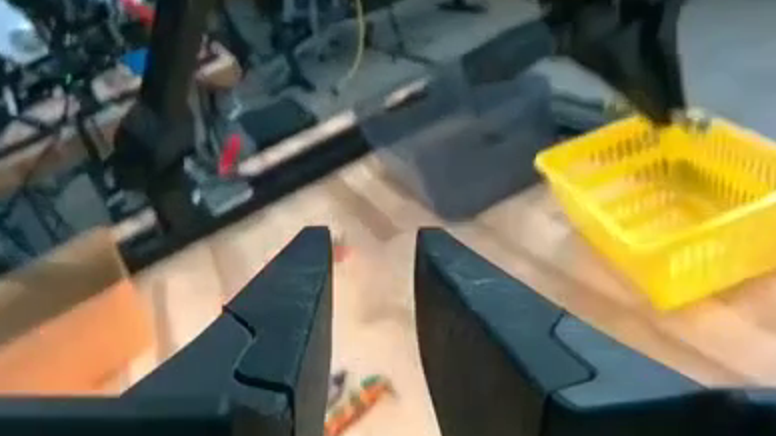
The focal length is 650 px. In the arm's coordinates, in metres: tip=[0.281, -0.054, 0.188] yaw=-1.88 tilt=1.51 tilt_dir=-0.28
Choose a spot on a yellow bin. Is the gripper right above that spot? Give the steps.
Yellow bin: at (691, 199)
Spot straight below the gripper: below the picture
Error right in the picture ≈ 0.175 m
Error up in the picture ≈ 0.316 m
Picture right, in the arm's axes = (cos(yaw), sin(yaw)) = (cos(-1.88), sin(-1.88)) = (-0.304, -0.953)
Picture up, in the arm's axes = (-sin(yaw), cos(yaw)) = (0.953, -0.304)
Move = error right × picture right + error up × picture up = 0.175 × (-0.304, -0.953) + 0.316 × (0.953, -0.304) = (0.248, -0.263) m
Goal = tip + move = (0.281, -0.054) + (0.248, -0.263) = (0.529, -0.317) m
Length of the move = √(0.248² + (-0.263)²) = 0.361 m
Lined up (within 0.02 m)? 0.361 ≥ 0.02, so no
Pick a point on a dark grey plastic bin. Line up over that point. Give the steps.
Dark grey plastic bin: at (459, 141)
Spot straight below the gripper: below the picture
Error right in the picture ≈ 0.036 m
Error up in the picture ≈ 0.395 m
Picture right, in the arm's axes = (cos(yaw), sin(yaw)) = (cos(-1.88), sin(-1.88)) = (-0.304, -0.953)
Picture up, in the arm's axes = (-sin(yaw), cos(yaw)) = (0.953, -0.304)
Move = error right × picture right + error up × picture up = 0.036 × (-0.304, -0.953) + 0.395 × (0.953, -0.304) = (0.365, -0.154) m
Goal = tip + move = (0.281, -0.054) + (0.365, -0.154) = (0.646, -0.208) m
Length of the move = √(0.365² + (-0.154)²) = 0.396 m
Lined up before moving (within 0.02 m)? 0.396 ≥ 0.02, so no
